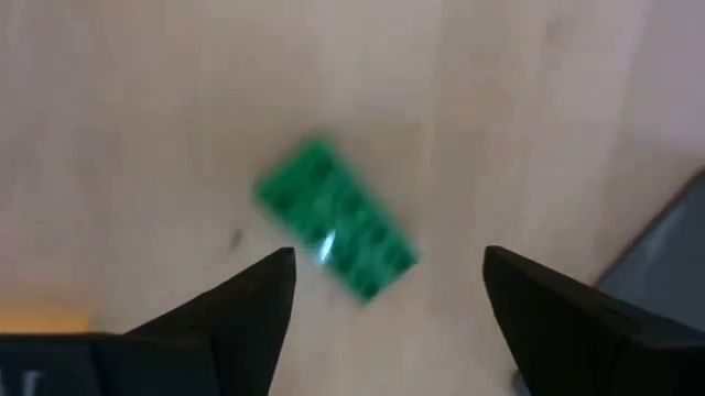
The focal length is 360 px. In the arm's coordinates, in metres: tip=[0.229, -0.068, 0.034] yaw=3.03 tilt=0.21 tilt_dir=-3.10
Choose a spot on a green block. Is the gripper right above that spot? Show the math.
Green block: pixel (312, 193)
Going straight down, the gripper lands at: (371, 233)
Error right in the image ≈ -0.021 m
Error up in the image ≈ 0.016 m
Image right, in the arm's axes = (cos(yaw), sin(yaw)) = (cos(3.03), sin(3.03)) = (-0.994, 0.111)
Image up, in the arm's axes = (-sin(yaw), cos(yaw)) = (-0.111, -0.994)
Move = error right * image right + error up * image up = -0.021 * (-0.994, 0.111) + 0.016 * (-0.111, -0.994) = (0.019, -0.018) m
Target = tip + move = (0.229, -0.068) + (0.019, -0.018) = (0.248, -0.086) m
Distance to move = sqrt(0.019^2 + (-0.018)^2) = 0.026 m
Lined up (within 0.02 m)? 0.026 >= 0.02, so no
